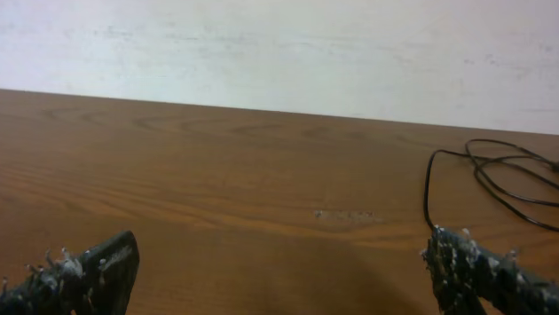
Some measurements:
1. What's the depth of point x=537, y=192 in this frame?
411 mm
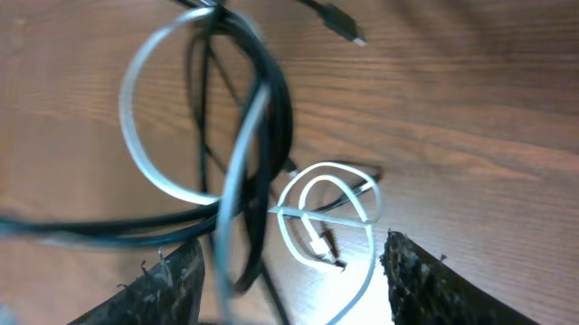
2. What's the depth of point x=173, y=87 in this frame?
399 mm
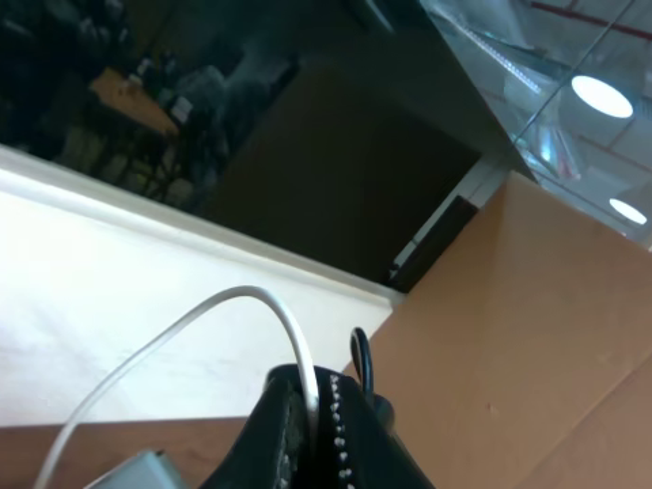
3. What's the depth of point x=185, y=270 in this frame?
621 mm
